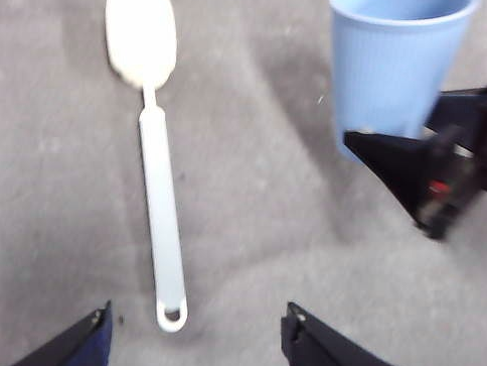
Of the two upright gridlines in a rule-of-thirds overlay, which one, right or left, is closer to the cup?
right

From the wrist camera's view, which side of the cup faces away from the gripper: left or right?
right

